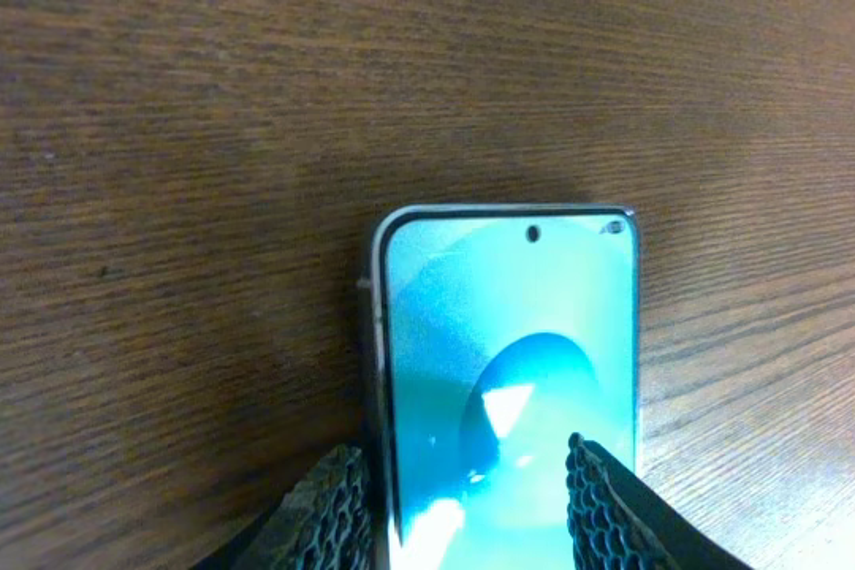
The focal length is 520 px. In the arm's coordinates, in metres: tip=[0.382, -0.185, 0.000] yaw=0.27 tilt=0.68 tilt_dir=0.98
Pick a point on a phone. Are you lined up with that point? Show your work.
Phone: at (501, 284)
Spot straight below the gripper: (466, 466)
Offset right in the picture ≈ 0.008 m
Offset up in the picture ≈ 0.033 m
Picture right, in the arm's axes = (cos(yaw), sin(yaw)) = (cos(0.27), sin(0.27)) = (0.964, 0.267)
Picture up, in the arm's axes = (-sin(yaw), cos(yaw)) = (-0.267, 0.964)
Move = offset right × picture right + offset up × picture up = 0.008 × (0.964, 0.267) + 0.033 × (-0.267, 0.964) = (-0.001, 0.034) m
New position = tip + move = (0.382, -0.185) + (-0.001, 0.034) = (0.381, -0.151) m
Distance to move = √((-0.001)² + 0.034²) = 0.034 m
Lined up (within 0.02 m)? 0.034 ≥ 0.02, so no
